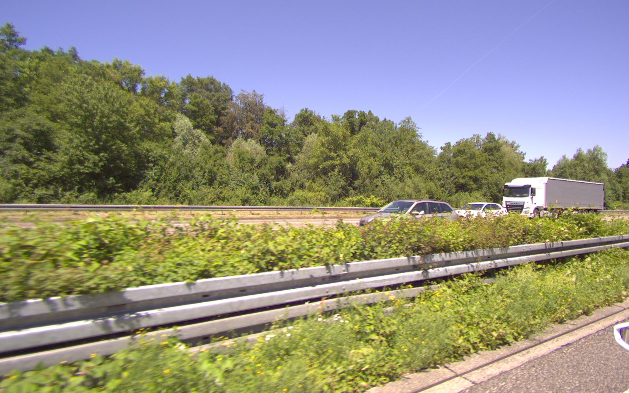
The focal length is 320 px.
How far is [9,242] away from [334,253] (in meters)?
2.77

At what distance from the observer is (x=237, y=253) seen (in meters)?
3.16

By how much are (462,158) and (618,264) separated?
147 ft

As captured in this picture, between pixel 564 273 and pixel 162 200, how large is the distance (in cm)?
2285

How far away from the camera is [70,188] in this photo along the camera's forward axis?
63.8 feet

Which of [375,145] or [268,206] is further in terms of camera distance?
[375,145]

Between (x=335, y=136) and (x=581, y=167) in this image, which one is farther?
(x=581, y=167)

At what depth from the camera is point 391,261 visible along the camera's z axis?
3.93m

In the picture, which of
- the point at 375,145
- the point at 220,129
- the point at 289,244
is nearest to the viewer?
the point at 289,244

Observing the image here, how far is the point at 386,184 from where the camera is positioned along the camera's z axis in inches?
1279

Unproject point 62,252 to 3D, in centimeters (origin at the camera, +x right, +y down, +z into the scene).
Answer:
(-227, 46, 288)

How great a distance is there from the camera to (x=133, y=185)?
77.1ft

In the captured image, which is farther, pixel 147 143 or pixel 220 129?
pixel 220 129

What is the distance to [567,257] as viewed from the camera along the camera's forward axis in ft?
22.2

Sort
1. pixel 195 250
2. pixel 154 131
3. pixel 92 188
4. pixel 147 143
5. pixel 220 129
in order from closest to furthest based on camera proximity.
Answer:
pixel 195 250 < pixel 92 188 < pixel 147 143 < pixel 154 131 < pixel 220 129

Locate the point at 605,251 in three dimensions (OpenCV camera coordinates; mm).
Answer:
(6352, 1101, 7094)

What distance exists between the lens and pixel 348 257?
356 centimetres

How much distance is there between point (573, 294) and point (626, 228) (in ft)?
20.6

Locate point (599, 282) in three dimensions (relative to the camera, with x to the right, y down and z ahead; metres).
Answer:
(4.75, 1.35, 5.42)

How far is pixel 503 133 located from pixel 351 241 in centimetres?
7707

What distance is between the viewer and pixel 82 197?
1949cm

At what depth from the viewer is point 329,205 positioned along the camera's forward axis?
2570 cm

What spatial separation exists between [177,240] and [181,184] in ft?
72.9
